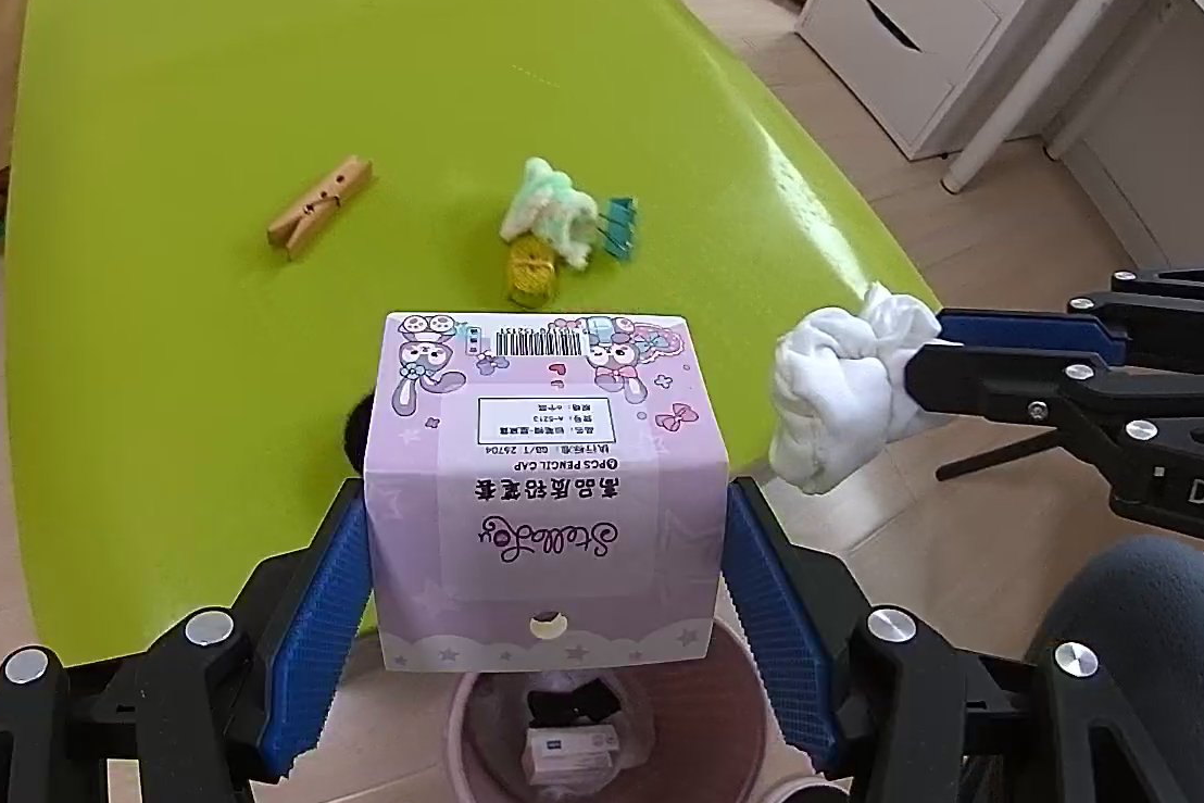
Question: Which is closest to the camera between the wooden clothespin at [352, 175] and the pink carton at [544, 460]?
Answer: pink carton

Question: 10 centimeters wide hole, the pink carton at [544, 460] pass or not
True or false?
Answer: True

